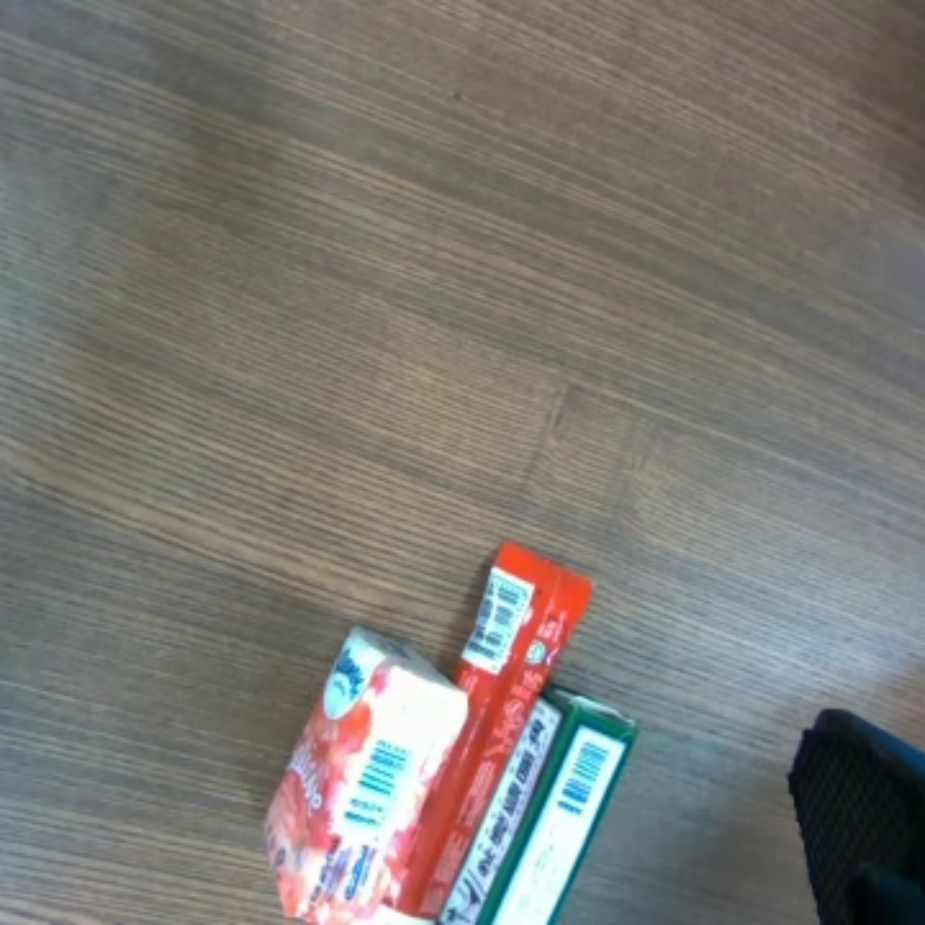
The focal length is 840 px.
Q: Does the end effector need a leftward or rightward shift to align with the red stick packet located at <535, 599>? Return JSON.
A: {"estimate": "right"}
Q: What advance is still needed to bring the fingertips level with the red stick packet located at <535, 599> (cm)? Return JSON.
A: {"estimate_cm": 16}
